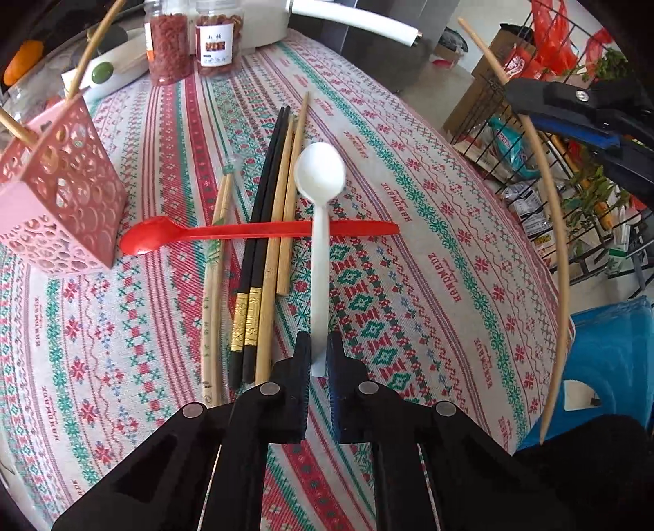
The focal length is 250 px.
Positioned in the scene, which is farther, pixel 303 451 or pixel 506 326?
pixel 506 326

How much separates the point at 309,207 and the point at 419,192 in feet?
0.338

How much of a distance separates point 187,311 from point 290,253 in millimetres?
70

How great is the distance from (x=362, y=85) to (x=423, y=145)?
0.137 metres

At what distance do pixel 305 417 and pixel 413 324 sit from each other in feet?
0.330

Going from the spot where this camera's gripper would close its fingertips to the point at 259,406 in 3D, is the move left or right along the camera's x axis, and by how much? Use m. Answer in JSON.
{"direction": "left", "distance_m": 0.018}

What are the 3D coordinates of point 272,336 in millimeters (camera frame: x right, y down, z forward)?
(-25, 32, 128)

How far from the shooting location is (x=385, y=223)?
0.532ft

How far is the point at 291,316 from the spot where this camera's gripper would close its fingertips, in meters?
0.021

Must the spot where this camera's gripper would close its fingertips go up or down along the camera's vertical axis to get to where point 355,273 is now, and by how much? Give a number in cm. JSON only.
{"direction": "up", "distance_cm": 3.6}

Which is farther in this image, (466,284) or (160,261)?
(466,284)

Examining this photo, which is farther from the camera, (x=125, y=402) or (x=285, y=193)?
(x=285, y=193)

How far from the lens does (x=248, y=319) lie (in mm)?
128

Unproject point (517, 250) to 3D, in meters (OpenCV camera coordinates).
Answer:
(0.199, -0.025, 0.194)

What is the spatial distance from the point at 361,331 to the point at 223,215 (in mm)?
112

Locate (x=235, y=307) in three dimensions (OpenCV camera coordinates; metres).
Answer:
(-0.047, 0.018, 0.134)

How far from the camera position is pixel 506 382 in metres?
0.140

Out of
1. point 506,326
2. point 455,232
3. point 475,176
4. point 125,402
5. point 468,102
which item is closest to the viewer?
point 125,402

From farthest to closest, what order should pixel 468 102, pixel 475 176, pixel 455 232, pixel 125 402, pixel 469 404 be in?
pixel 468 102
pixel 475 176
pixel 455 232
pixel 469 404
pixel 125 402

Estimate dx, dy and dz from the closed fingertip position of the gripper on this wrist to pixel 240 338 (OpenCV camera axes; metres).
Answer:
(-0.041, -0.002, -0.007)

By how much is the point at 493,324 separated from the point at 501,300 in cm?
2.4

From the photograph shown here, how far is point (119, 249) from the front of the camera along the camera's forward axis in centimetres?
13.0

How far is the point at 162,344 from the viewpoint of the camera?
11.7 cm

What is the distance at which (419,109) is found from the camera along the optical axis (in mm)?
946

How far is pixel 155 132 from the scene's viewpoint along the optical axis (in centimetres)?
17.5

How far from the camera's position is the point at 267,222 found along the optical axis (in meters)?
0.153

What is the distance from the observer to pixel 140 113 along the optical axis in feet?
0.594
